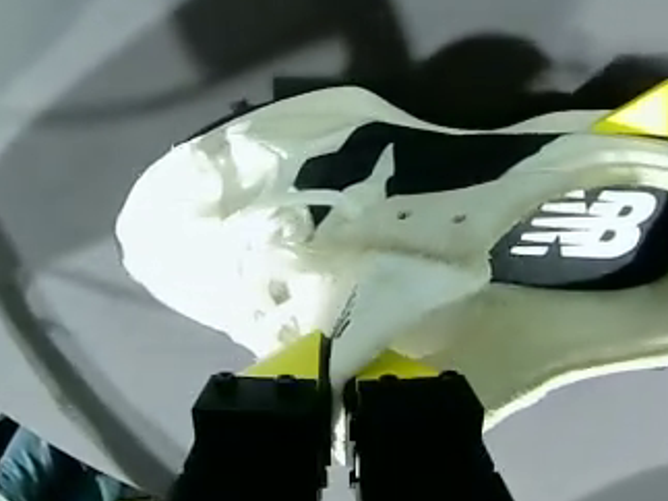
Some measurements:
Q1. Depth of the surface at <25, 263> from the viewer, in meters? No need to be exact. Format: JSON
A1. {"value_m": 0.33}

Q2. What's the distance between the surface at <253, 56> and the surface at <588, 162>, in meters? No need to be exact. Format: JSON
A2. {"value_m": 0.16}

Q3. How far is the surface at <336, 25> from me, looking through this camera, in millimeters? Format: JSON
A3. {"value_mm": 185}

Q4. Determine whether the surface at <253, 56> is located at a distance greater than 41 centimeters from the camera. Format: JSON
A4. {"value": false}

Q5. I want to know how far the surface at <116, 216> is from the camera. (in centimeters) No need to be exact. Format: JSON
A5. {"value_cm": 27}

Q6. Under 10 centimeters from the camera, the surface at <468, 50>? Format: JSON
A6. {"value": false}

